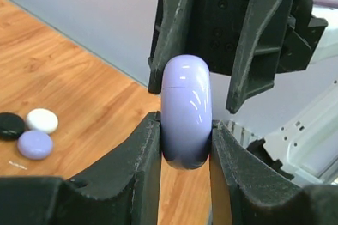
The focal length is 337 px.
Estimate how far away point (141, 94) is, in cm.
77.9
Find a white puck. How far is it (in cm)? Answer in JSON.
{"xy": [43, 119], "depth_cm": 53.1}
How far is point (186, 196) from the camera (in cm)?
59.2
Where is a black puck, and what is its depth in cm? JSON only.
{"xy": [8, 124], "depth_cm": 49.2}
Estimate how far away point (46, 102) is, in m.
0.596
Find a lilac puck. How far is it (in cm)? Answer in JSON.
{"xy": [35, 146], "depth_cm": 48.5}
